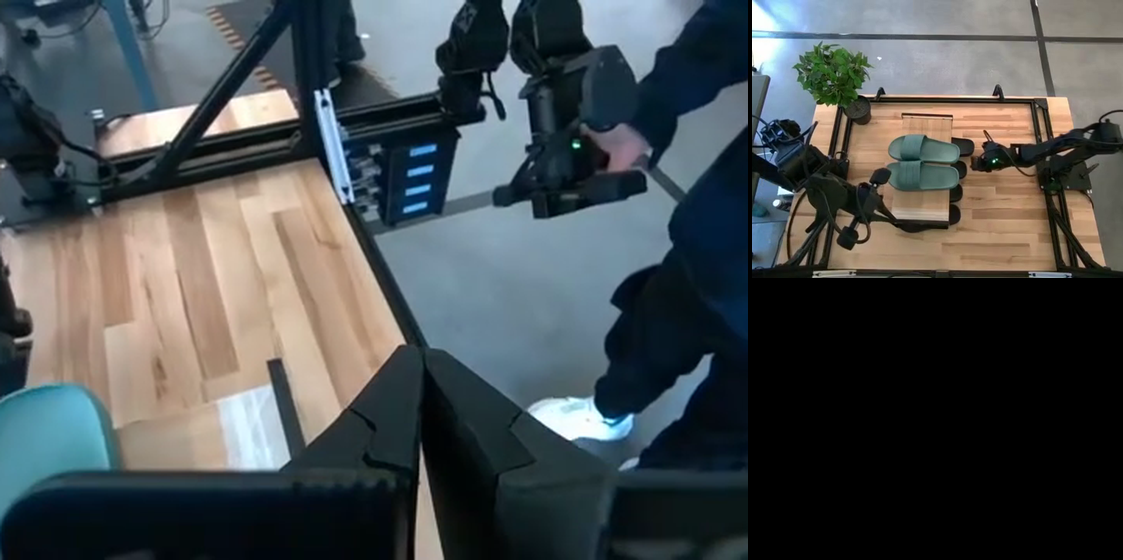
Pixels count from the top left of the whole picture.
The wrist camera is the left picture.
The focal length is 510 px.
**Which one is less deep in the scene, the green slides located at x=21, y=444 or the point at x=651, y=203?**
green slides located at x=21, y=444

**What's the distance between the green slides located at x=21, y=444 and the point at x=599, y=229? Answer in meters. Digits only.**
1.86

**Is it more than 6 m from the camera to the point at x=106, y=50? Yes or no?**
No.

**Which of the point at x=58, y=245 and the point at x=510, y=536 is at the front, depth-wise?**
point at x=510, y=536

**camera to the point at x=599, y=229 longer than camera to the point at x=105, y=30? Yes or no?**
No.

